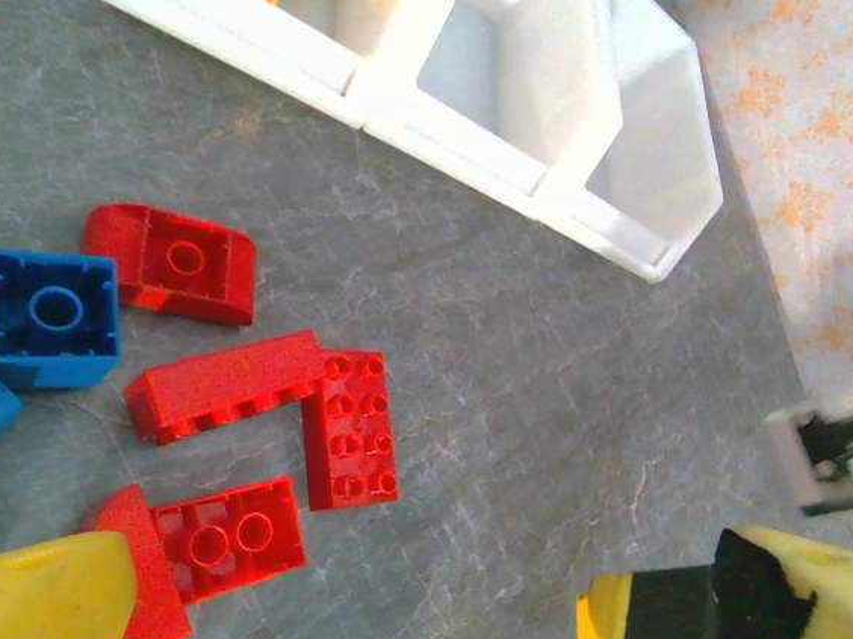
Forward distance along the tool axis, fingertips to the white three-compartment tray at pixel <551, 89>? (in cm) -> Approx. 31.1 centimetres.
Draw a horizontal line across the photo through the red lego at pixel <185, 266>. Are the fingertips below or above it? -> Below.
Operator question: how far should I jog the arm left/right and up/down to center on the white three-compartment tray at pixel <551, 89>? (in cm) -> Right 7.6 centimetres; up 5.3 centimetres.
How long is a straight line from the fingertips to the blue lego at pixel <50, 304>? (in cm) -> Approx. 13.8 centimetres.
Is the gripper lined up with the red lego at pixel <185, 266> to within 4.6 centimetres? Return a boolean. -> False
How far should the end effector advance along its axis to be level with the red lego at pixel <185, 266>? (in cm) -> Approx. 13.8 centimetres.
